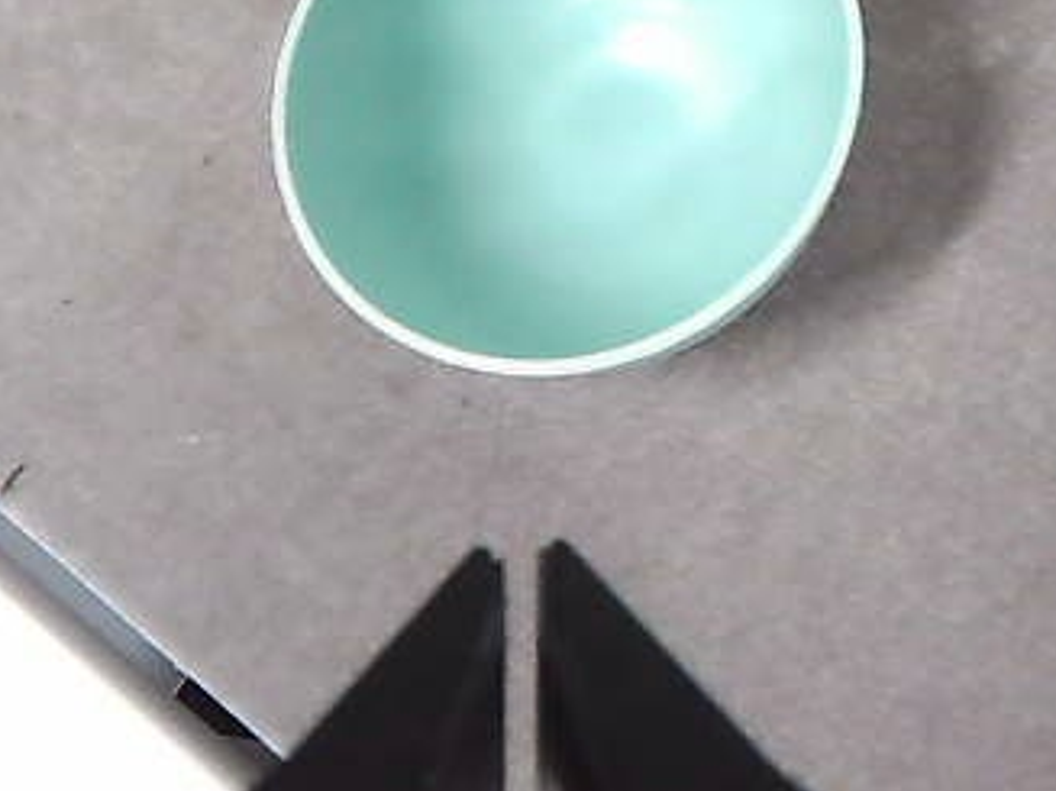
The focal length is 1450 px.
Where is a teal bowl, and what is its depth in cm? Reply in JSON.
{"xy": [569, 85], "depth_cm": 33.1}
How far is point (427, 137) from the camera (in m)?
0.321
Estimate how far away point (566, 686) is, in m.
0.096
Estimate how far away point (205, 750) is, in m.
0.326
